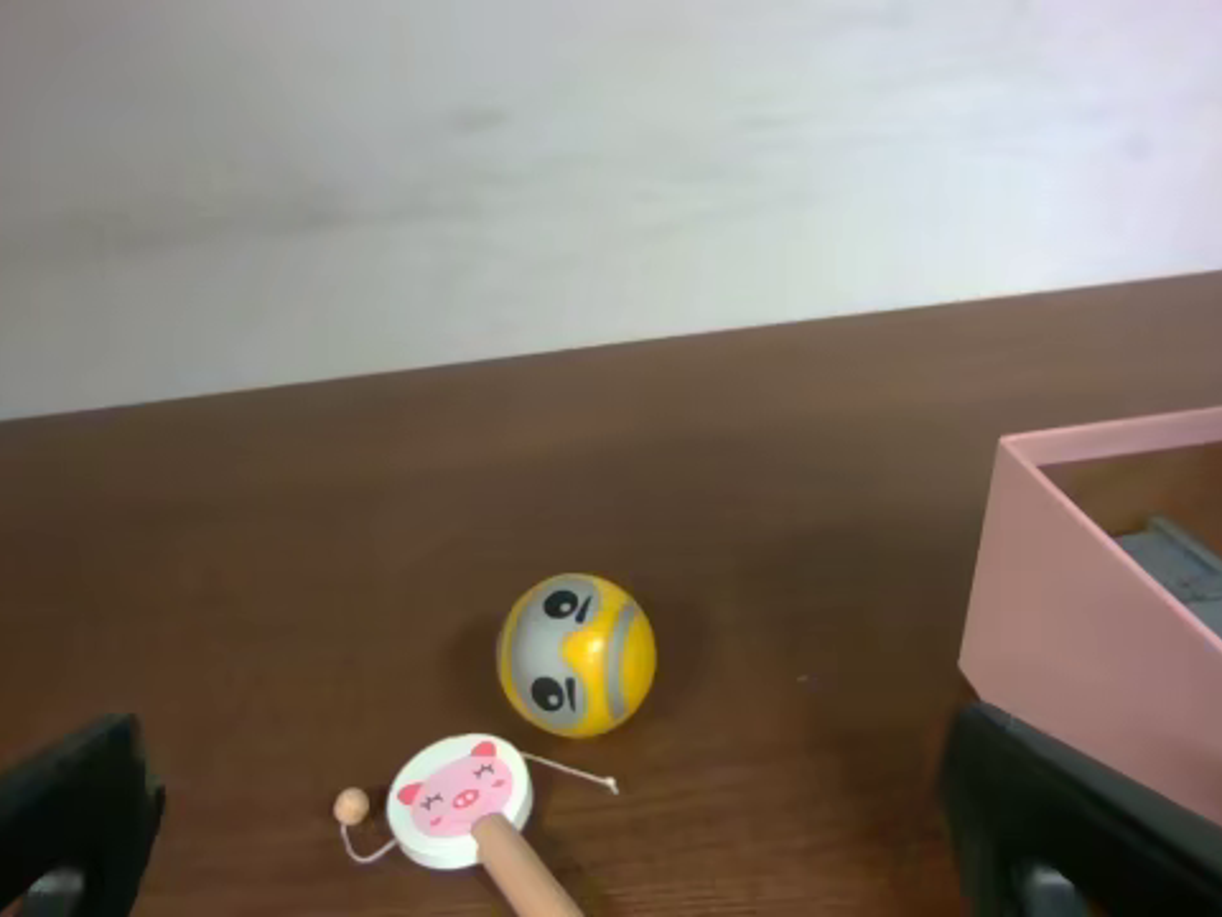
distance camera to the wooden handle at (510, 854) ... 25.9 centimeters
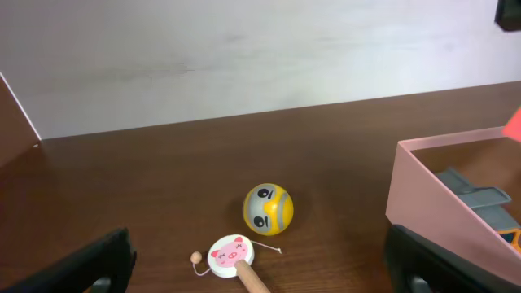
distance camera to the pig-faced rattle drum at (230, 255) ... 28.1 centimeters
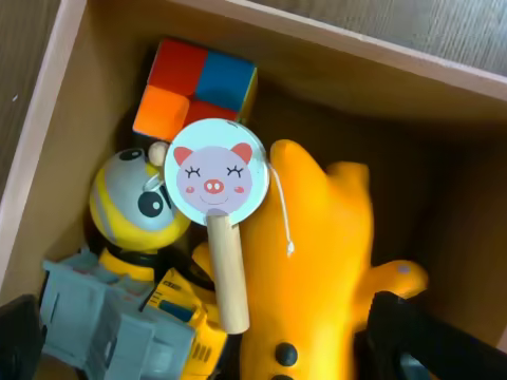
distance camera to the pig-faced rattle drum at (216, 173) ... 15.7 centimeters
